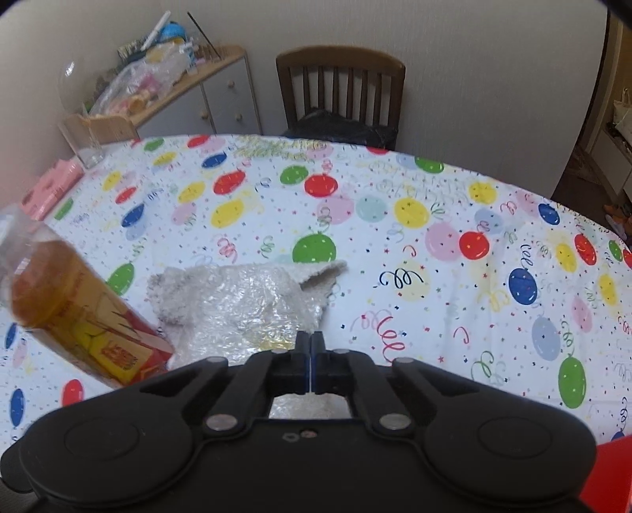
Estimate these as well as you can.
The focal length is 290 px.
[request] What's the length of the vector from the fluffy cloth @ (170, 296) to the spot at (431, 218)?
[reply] Around 28.3 centimetres
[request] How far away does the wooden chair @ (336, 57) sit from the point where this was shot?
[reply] Around 77.3 centimetres
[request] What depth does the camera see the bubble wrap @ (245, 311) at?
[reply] Around 23.0 centimetres
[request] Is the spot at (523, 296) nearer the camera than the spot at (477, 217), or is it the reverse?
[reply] The spot at (523, 296)
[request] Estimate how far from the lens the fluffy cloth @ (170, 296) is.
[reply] Around 25.0 centimetres
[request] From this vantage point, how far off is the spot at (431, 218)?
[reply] Around 30.7 centimetres
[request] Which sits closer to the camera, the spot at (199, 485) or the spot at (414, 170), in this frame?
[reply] The spot at (199, 485)
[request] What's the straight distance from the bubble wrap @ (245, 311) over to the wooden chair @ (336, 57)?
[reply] Around 91.6 centimetres
